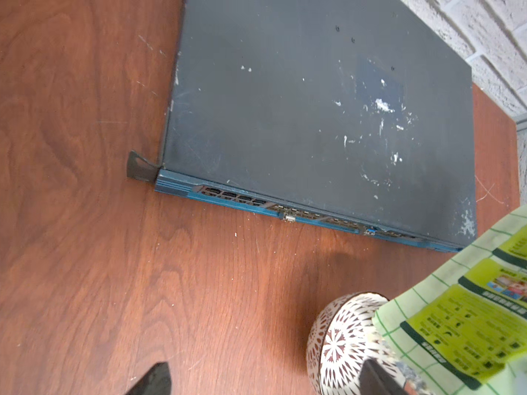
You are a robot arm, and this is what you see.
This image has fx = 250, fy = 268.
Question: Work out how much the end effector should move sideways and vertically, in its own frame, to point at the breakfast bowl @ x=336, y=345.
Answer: Go 7.1 cm right and 12.8 cm down.

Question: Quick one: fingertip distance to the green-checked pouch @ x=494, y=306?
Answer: I'd put it at 19.6 cm.

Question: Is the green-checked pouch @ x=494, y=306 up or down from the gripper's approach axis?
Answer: It's down.

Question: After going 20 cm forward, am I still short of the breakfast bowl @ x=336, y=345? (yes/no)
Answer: No.

